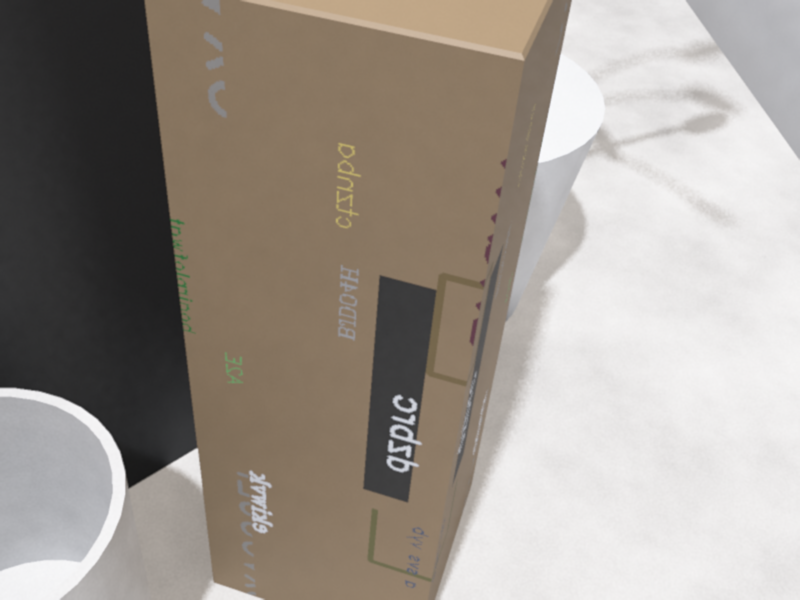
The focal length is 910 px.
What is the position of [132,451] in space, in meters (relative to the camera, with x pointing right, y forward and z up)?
(-0.095, 0.322, -0.054)

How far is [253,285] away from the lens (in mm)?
210

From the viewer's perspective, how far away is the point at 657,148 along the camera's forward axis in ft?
1.757

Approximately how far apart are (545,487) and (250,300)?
0.176 metres

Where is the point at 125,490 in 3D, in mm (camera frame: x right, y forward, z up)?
(-70, 231, -48)

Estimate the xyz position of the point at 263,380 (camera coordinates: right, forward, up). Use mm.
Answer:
(-35, 230, -20)

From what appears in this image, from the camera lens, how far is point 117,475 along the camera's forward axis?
0.233 metres

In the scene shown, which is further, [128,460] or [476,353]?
[128,460]

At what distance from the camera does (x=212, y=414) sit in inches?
9.69

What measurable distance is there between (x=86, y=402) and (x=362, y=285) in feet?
0.447

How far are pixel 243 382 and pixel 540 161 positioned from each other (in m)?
0.148

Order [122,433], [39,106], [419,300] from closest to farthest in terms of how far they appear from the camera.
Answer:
1. [419,300]
2. [39,106]
3. [122,433]

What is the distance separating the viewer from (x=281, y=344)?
0.720ft

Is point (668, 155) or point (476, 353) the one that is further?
point (668, 155)

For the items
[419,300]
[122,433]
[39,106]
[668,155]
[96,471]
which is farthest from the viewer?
[668,155]

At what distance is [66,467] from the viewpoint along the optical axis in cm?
26.8

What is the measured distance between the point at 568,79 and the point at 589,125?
1.41 inches

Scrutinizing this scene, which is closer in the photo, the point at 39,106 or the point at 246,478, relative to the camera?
the point at 39,106

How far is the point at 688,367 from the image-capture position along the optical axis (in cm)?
40.1

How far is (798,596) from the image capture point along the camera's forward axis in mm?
319

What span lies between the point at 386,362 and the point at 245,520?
9.2 centimetres

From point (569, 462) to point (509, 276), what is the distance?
0.427 feet

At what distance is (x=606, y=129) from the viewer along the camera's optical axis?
0.548 metres
